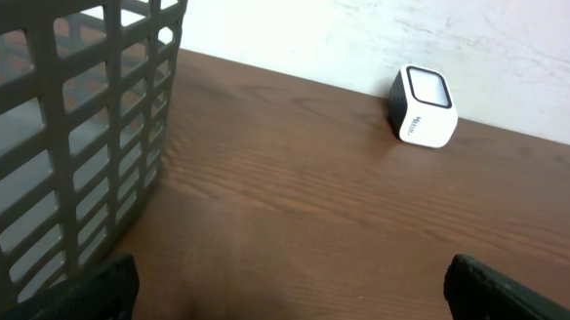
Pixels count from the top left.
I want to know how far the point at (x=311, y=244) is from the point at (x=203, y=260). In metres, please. About 0.103 metres.
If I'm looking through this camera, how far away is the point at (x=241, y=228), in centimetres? About 30.2 centimetres.
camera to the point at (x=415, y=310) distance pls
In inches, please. About 11.0 inches.
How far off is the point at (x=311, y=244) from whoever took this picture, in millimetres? About 308 millimetres.
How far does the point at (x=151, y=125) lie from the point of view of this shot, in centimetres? About 22.8 centimetres.
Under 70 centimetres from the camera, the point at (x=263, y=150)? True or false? True.
